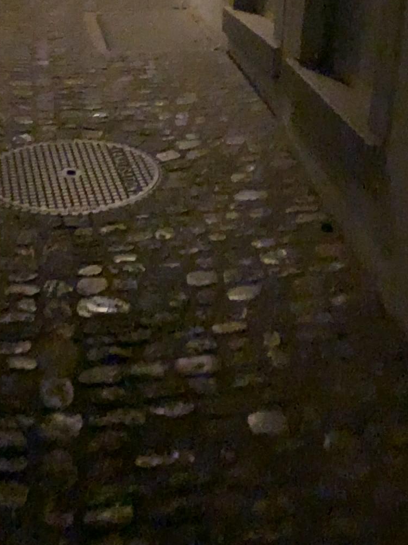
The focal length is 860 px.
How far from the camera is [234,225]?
2866mm

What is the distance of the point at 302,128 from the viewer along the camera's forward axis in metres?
3.40

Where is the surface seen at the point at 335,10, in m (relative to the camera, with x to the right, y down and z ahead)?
(0.48, -0.96, 3.14)

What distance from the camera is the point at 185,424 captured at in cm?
197

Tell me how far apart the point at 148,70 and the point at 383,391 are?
2745 mm

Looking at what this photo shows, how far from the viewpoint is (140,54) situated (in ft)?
15.2

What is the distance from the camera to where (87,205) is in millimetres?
3013

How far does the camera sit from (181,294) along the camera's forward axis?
2473 millimetres

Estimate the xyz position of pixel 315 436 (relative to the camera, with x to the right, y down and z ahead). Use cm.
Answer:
(24, 36, 194)

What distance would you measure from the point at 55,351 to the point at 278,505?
2.43 ft

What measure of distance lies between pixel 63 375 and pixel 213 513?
568 millimetres

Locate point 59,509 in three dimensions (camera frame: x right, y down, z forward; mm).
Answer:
(-287, 467, 1718)

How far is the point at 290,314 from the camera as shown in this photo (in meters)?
2.38

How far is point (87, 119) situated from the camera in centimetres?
376

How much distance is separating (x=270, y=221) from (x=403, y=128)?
0.73 metres

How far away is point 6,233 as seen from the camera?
9.12 ft
